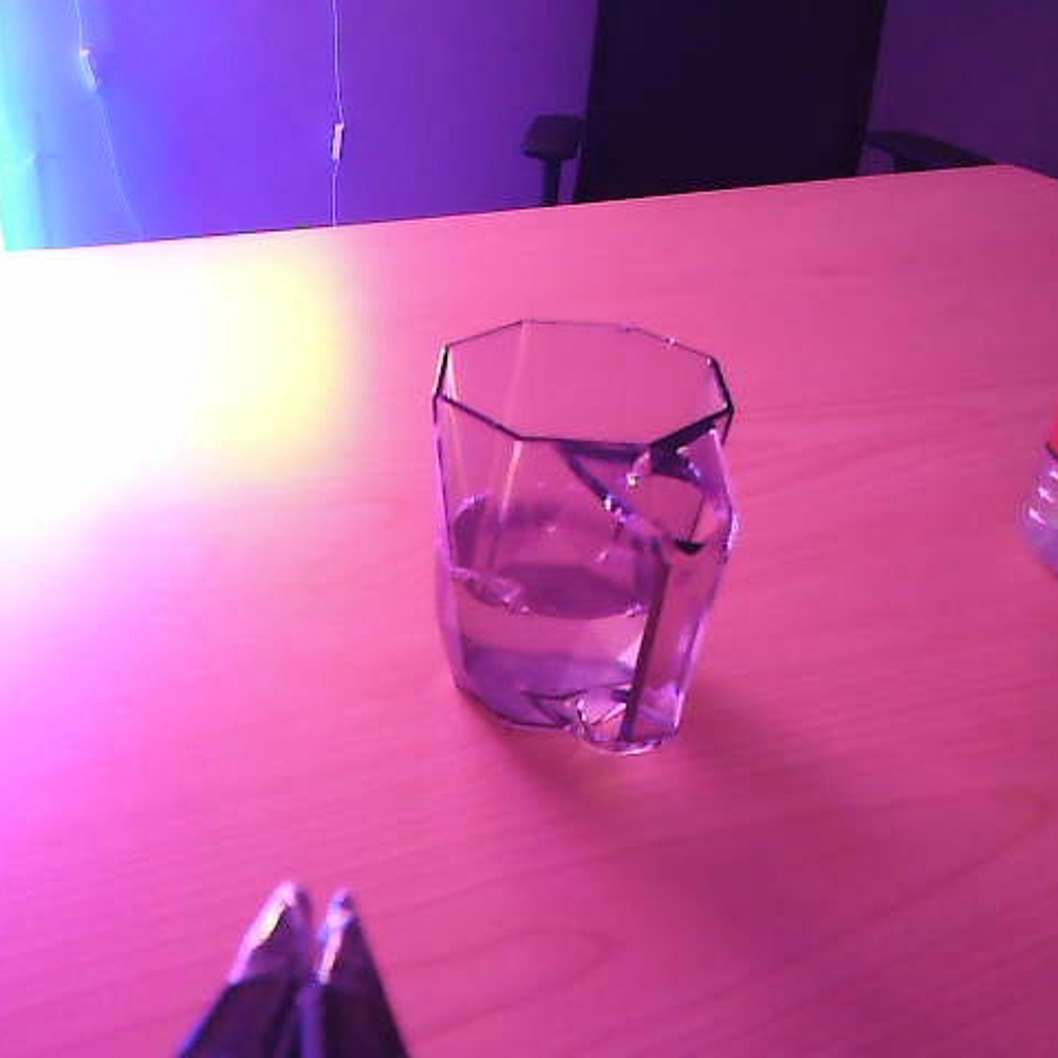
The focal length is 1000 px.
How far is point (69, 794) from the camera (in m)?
0.282
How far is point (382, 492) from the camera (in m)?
0.419
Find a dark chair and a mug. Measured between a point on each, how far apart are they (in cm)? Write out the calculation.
Dark chair: pixel (728, 100), depth ≈ 164.6 cm
Mug: pixel (585, 532), depth ≈ 24.2 cm
Gap across the image ≈ 84.9 cm
Depth gap = 164.6 − 24.2 = 140.4 cm
Distance = √(gap across the image² + depth gap²) = √(84.9² + 140.4²) = 164.1 cm
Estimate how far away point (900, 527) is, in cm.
40.1
